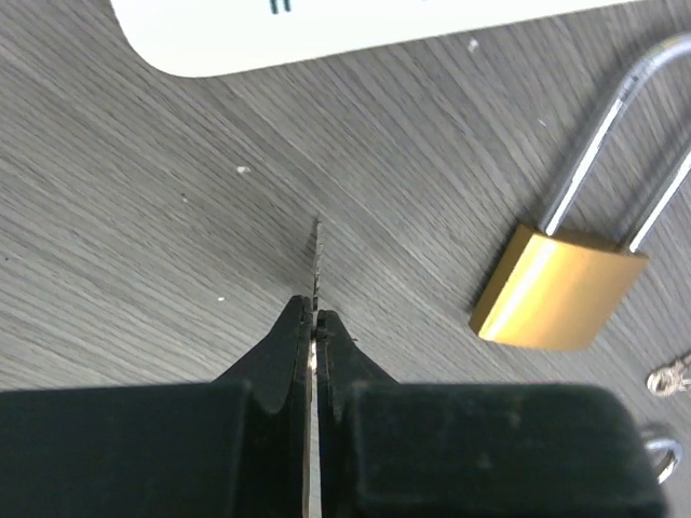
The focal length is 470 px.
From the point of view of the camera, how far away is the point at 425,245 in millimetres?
164

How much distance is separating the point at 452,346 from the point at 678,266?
0.106m

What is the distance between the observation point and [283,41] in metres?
0.115

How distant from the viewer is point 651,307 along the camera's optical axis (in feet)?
0.712

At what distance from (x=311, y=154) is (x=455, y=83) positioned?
0.046 metres

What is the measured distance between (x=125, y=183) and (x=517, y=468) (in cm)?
12.2

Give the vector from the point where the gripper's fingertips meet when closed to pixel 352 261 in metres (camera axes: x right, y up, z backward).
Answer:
(0.012, 0.018, -0.009)

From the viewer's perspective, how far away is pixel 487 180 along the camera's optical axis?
15.6cm

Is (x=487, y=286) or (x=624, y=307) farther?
(x=624, y=307)

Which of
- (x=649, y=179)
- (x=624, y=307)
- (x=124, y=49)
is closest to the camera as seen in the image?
(x=124, y=49)

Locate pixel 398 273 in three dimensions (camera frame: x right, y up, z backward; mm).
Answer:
(19, -5, -167)

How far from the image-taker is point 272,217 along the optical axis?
0.142 metres

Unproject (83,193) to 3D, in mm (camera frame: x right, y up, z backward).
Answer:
(-71, 18, -123)

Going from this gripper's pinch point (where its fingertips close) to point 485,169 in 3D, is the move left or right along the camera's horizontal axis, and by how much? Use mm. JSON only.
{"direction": "right", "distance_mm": 55}

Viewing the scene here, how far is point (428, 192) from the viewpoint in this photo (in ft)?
0.500

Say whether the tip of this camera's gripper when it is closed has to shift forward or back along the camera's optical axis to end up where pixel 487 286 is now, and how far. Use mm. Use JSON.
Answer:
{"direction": "forward", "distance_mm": 33}

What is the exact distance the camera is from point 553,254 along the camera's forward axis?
16.2cm

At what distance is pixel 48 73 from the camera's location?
106 millimetres

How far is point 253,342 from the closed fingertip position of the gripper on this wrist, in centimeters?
3.1

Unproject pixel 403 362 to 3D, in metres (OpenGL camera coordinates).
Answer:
(0.023, -0.042, -0.192)

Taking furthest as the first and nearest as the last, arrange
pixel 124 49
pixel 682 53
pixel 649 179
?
pixel 649 179 > pixel 682 53 > pixel 124 49

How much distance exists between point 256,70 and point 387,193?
0.054 m

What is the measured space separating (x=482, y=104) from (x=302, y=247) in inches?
2.75

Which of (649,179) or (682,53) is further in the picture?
(649,179)

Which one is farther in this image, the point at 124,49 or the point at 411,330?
the point at 411,330

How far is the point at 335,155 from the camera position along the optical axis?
0.449 ft

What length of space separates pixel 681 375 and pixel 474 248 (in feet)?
0.550
